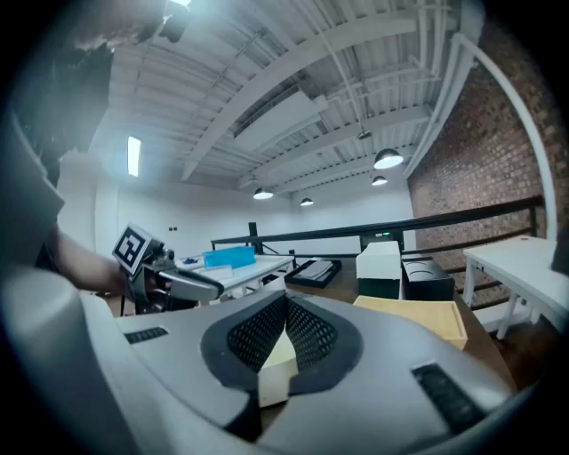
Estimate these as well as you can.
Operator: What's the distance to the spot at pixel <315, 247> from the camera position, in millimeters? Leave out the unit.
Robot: 5445
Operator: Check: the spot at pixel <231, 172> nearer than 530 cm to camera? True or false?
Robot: true
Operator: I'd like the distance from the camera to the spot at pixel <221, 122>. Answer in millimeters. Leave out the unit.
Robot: 1682
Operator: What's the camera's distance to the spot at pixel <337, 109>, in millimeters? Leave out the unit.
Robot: 1868
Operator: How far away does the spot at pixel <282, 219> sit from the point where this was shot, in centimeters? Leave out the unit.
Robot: 593.8
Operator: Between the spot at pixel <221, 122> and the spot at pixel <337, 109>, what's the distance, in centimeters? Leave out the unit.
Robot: 200.2
